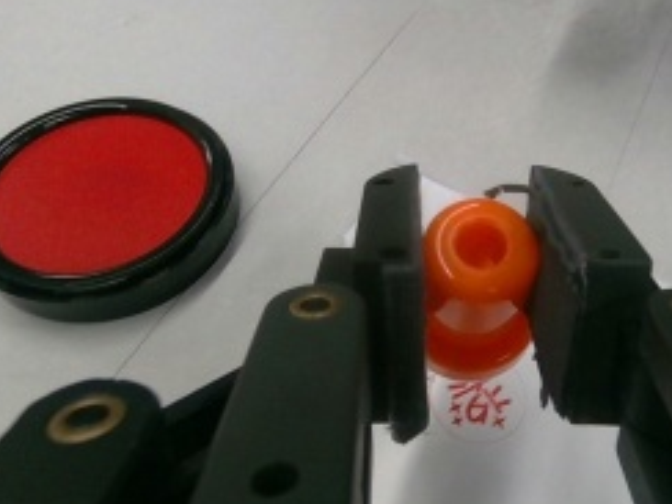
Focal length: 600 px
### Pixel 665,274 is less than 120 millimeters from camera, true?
no

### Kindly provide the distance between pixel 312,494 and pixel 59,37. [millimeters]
about 223 millimeters

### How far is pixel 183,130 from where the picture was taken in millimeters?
about 181 millimeters

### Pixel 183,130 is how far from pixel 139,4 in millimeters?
about 86 millimeters

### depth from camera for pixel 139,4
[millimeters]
about 238 millimeters

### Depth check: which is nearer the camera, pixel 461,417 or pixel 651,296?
pixel 651,296

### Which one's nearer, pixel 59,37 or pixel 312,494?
pixel 312,494

